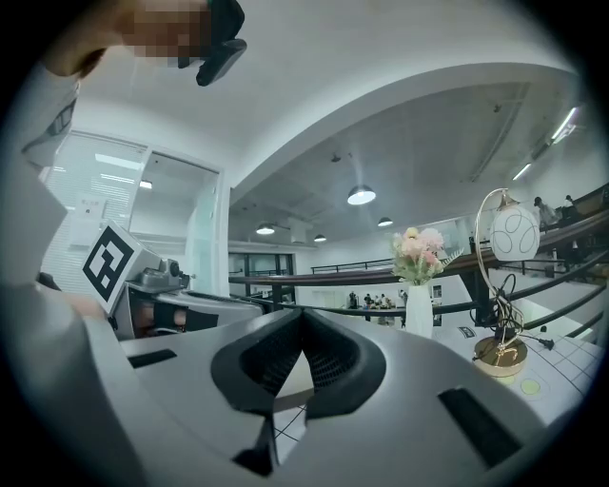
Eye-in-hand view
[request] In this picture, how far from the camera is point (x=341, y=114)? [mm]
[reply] roughly 875 millimetres
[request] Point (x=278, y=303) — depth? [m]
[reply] roughly 1.131 metres
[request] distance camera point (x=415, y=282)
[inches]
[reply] roughly 12.1 inches
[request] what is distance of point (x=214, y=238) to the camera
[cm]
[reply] roughly 146.2 centimetres
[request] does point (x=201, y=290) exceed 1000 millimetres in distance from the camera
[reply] yep
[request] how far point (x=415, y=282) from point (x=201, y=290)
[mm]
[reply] roughly 2194 millimetres
